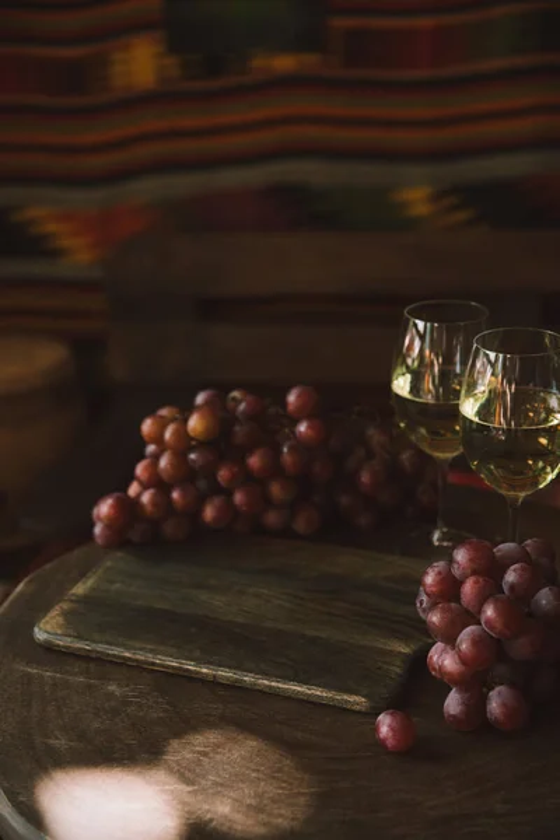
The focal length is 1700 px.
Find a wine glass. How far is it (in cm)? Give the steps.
Position in the image: (436, 384)
Edge pixels: (433, 541), (436, 303)
Apparent size = √((436 - 433)² + (541 - 303)²) = 238 px
True size ≈ 19.2 cm
Depth = focal length · true size / apparent size = 1700 · 19.2 / 238 = 137.1 cm
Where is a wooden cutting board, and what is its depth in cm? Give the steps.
Position in the image: (254, 618)
Edge pixels: (60, 604), (424, 632)
Apparent size = √((424 - 60)² + (632 - 604)²) = 365 px
True size ≈ 27.4 cm
Depth = focal length · true size / apparent size = 1700 · 27.4 / 365 = 127.6 cm
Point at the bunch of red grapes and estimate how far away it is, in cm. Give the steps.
Position in the image: (263, 472)
Edge pixels: (95, 506), (429, 461)
Apparent size = √((429 - 95)² + (506 - 461)²) = 337 px
True size ≈ 28.1 cm
Depth = focal length · true size / apparent size = 1700 · 28.1 / 337 = 141.8 cm
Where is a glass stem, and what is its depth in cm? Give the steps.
Position in the image: (441, 490)
Edge pixels: (440, 458), (440, 529)
Apparent size = 529 - 458 = 71 px
True size ≈ 5.9 cm
Depth = focal length · true size / apparent size = 1700 · 5.9 / 71 = 141.3 cm
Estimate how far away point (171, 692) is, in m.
1.200
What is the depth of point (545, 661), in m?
1.160
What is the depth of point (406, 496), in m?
1.461
